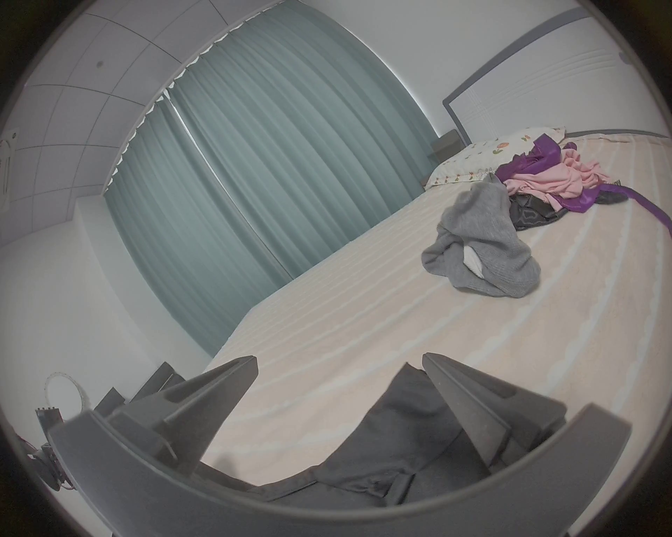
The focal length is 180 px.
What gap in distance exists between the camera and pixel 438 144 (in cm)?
113.8

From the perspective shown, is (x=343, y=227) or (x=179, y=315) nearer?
(x=343, y=227)

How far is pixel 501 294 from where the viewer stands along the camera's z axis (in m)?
0.186

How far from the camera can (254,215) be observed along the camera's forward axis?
1.367 meters

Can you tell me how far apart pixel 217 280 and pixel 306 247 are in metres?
0.970

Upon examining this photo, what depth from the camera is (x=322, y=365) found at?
308 millimetres

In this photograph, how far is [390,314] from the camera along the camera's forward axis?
31.9cm

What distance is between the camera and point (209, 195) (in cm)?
130.4

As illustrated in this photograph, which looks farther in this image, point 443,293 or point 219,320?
point 219,320

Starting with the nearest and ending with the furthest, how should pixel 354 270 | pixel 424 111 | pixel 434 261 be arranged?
pixel 434 261, pixel 354 270, pixel 424 111

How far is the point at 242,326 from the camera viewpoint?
100.0cm

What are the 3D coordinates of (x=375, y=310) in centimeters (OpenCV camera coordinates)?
(8.0, 8.6, 36.0)

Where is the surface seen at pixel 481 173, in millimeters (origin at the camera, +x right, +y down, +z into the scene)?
(575, -375, 546)

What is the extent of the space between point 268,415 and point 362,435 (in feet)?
0.668

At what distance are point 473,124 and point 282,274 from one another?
1.774 m

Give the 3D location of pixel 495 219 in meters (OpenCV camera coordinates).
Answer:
(0.218, -0.067, 0.193)

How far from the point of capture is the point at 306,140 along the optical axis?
118.3 cm

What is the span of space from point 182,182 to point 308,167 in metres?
1.199

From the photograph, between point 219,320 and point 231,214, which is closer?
point 231,214

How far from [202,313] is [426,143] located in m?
2.791

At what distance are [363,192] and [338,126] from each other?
55.0 centimetres

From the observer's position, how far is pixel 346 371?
260mm

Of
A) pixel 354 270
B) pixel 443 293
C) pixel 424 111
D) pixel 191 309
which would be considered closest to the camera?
pixel 443 293
